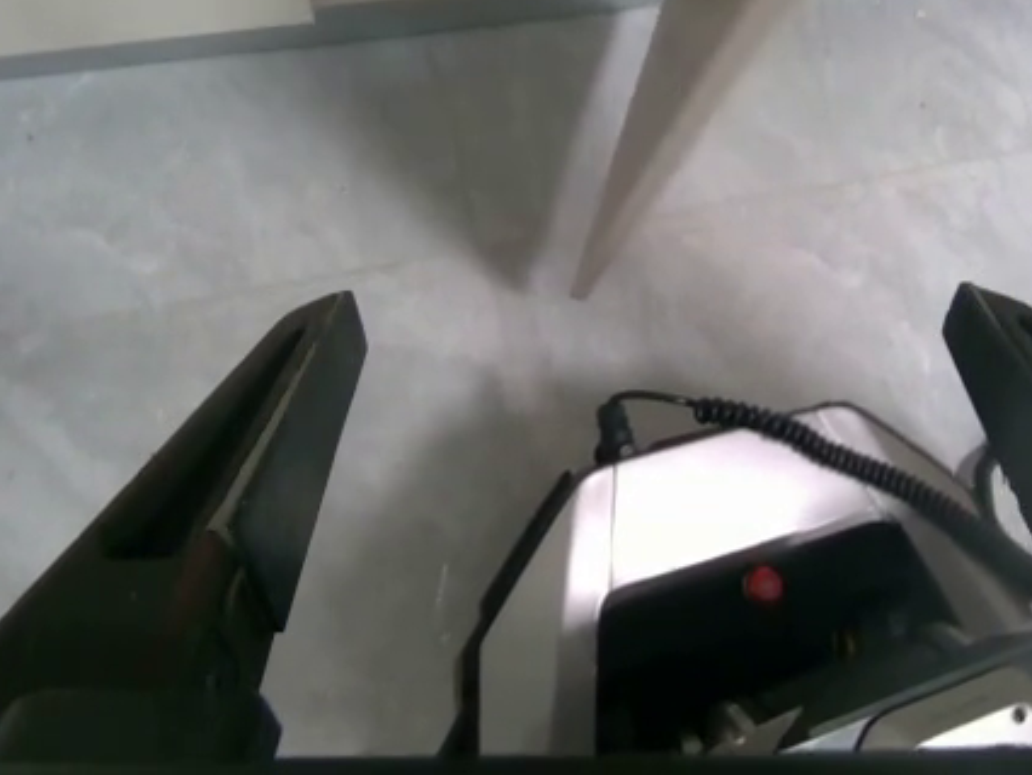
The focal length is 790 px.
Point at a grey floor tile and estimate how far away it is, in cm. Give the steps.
Location: (122, 190)
Opposite edges: (155, 65), (181, 299)
Span in pixels = √((181 − 155)² + (299 − 65)²) = 235 px
Real span ≈ 26.4 cm
Depth = focal length × real span / span in pixels = 790 × 26.4 / 235 = 88.7 cm
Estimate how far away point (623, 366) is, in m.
0.909
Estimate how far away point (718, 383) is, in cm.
92.7
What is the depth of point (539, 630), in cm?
58.5
